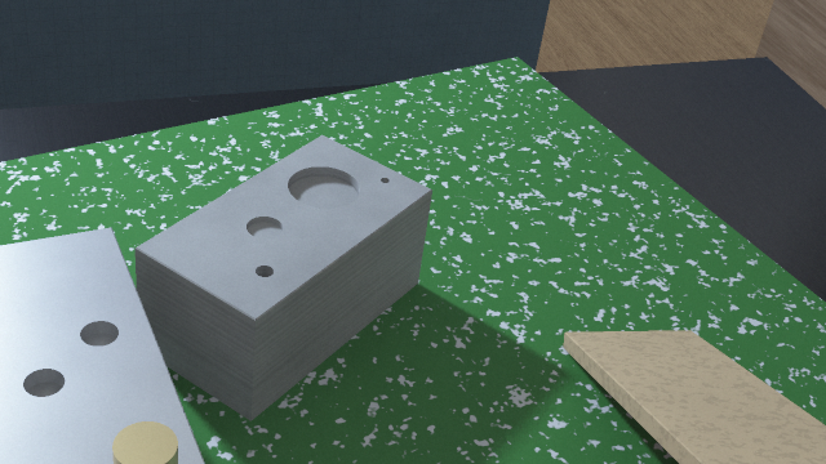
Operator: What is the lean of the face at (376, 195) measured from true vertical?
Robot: 90°
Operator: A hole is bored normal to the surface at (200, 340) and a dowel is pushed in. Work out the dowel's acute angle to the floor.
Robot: 0°
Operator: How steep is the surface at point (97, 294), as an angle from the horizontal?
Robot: 0°
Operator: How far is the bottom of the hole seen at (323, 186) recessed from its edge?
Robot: 5 millimeters
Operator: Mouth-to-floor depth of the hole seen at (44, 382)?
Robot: 6 millimeters
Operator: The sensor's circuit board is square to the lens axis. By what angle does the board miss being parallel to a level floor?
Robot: 53°
